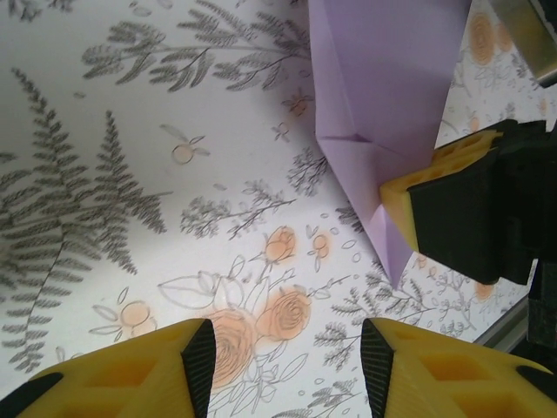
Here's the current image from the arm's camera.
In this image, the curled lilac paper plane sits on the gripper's right.
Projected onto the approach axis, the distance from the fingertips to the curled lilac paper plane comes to 107 mm.
